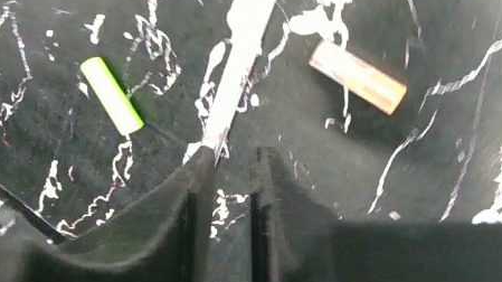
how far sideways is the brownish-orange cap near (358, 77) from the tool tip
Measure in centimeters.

5.0 cm to the right

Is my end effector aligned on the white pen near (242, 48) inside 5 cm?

Yep

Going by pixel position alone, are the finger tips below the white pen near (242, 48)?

Yep

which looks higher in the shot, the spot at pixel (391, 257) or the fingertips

The fingertips

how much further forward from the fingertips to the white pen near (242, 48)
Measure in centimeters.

About 7.4 cm

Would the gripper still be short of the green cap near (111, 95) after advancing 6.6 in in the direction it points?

Nope

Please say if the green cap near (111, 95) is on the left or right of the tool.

Left

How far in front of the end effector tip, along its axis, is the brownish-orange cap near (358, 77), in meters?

About 0.050 m

